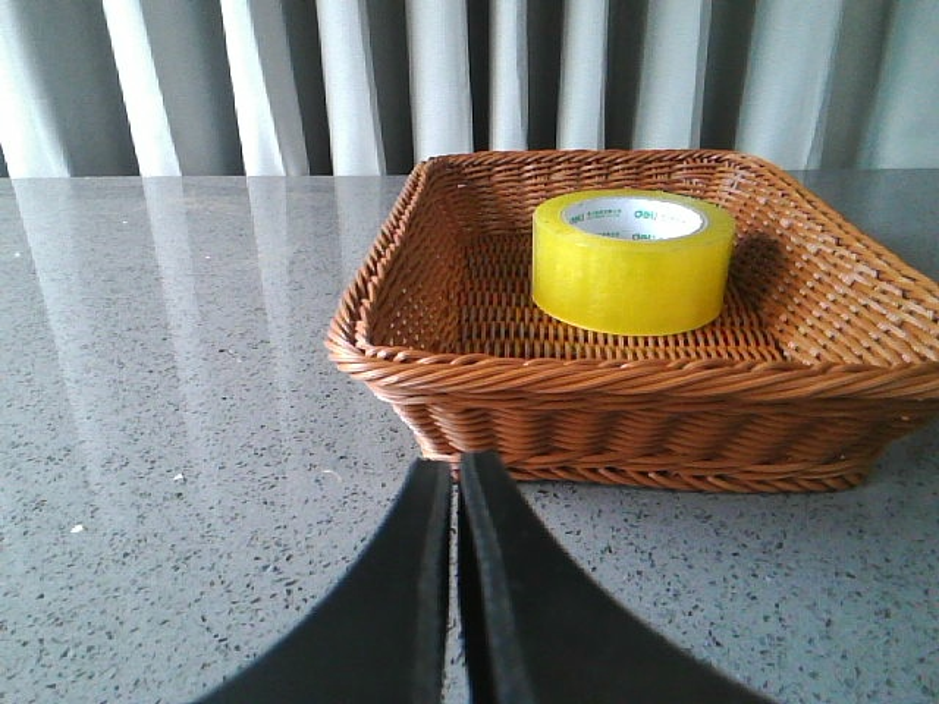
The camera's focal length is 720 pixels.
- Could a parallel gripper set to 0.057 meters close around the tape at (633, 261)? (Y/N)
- N.
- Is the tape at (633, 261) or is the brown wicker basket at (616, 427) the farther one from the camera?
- The tape.
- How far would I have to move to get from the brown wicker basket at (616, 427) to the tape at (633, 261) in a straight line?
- Approximately 0.133 meters.
